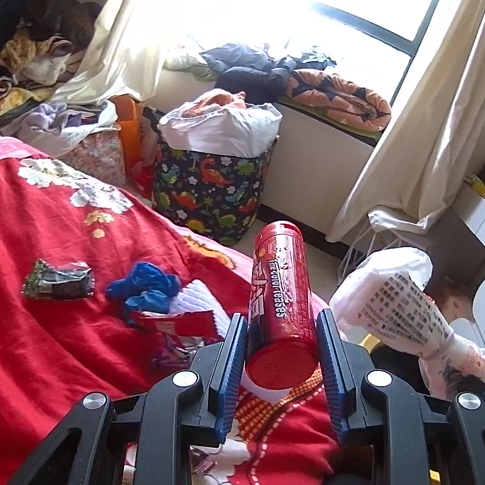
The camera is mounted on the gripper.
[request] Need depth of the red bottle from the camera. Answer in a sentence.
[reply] Relative to the camera, the red bottle sits at a depth of 10.8 centimetres.
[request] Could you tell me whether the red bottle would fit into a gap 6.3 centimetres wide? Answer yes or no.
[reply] yes
